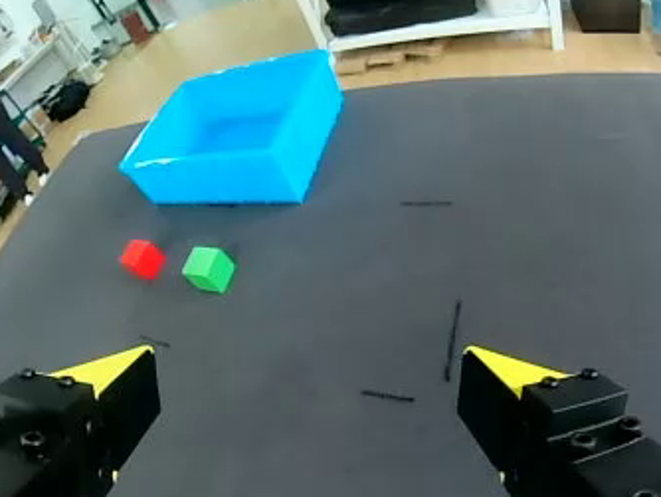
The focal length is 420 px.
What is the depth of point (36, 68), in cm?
366.5
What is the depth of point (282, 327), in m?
0.32
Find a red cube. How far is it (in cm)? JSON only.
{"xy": [141, 258], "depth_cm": 40.3}
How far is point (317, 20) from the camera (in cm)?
189.5
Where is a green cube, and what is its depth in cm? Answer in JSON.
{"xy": [208, 268], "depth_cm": 35.0}
